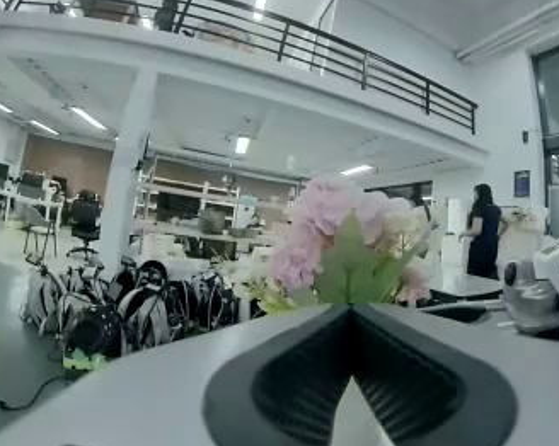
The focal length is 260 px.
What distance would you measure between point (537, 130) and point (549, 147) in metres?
0.346

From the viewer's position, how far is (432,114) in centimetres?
349.4

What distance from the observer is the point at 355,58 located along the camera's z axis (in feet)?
10.084

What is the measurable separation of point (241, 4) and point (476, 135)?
176.38 inches

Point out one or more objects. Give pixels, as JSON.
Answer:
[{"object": "flowers", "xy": [340, 240]}]

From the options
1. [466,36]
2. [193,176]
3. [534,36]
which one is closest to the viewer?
[534,36]

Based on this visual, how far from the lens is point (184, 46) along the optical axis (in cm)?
240.5

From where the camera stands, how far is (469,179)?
3768 millimetres

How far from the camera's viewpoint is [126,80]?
9.292 feet

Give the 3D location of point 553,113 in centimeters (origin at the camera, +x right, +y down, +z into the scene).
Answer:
(429.1, -163.9, 236.8)

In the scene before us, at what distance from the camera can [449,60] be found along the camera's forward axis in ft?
11.530

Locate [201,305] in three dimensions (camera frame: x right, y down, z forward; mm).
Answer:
(-606, 638, 2037)

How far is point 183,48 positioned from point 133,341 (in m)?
2.680

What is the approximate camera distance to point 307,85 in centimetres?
272.3

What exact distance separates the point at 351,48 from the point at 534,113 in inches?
123.77

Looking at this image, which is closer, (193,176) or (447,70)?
(447,70)

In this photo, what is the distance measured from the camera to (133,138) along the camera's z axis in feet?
8.103

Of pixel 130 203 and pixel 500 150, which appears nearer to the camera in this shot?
pixel 130 203
